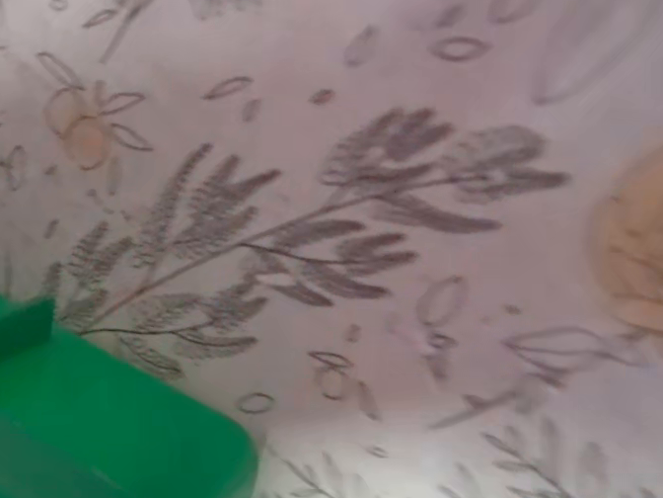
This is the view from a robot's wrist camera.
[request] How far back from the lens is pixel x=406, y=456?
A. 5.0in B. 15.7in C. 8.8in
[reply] A.
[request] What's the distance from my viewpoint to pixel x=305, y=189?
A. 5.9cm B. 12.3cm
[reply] B.
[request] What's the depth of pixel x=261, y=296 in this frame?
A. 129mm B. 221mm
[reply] A.
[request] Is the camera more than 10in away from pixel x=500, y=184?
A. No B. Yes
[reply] A.
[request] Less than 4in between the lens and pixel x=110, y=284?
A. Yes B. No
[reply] B.
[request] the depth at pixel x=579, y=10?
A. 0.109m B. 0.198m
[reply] A.
